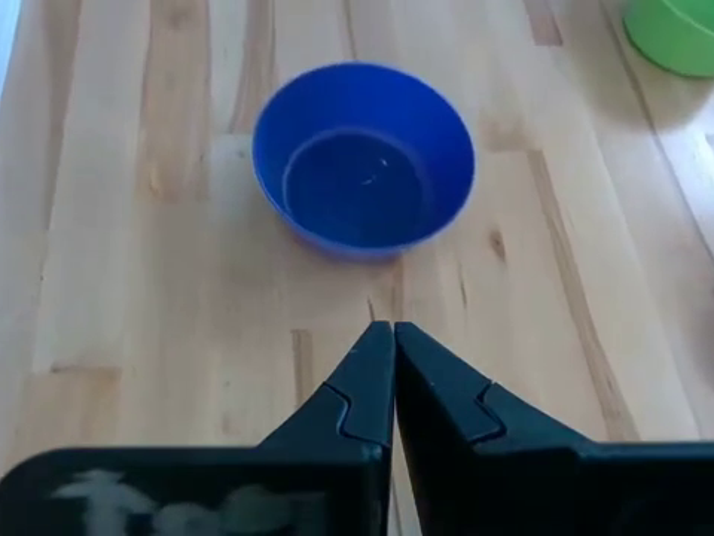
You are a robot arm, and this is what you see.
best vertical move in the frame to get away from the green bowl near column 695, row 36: down
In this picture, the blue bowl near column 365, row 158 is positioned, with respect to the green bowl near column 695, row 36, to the left.
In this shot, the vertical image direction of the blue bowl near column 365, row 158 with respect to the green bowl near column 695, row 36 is down.
